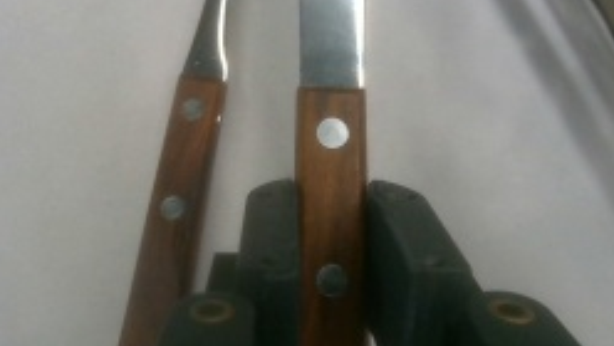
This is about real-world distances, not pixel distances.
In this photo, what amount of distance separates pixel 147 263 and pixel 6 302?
0.042 m

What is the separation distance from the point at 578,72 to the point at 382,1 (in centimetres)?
5.8

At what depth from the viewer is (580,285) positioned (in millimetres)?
140

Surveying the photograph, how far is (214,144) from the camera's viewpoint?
14.5cm

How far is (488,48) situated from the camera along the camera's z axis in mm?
156

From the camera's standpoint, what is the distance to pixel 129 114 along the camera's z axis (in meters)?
0.152

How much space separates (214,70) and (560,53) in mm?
98

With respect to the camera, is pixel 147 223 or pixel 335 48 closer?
pixel 335 48

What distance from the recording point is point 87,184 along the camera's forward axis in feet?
0.483

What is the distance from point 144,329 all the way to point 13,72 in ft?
0.285

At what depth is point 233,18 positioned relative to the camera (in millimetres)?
159

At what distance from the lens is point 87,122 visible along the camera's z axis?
151mm

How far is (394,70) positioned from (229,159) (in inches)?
2.09

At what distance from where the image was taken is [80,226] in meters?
0.144

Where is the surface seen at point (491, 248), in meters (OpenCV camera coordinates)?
(0.048, 0.020, 0.143)

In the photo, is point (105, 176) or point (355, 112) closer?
point (355, 112)

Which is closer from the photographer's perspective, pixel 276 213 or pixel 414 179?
pixel 276 213

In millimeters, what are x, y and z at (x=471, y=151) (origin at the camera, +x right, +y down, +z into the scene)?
(45, -6, 149)

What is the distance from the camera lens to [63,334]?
5.41 inches

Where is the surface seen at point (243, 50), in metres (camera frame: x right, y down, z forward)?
(-0.018, -0.035, 0.157)

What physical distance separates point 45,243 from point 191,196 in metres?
0.044

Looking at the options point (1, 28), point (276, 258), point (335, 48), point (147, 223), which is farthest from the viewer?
point (1, 28)

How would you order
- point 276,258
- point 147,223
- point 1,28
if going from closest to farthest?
1. point 276,258
2. point 147,223
3. point 1,28
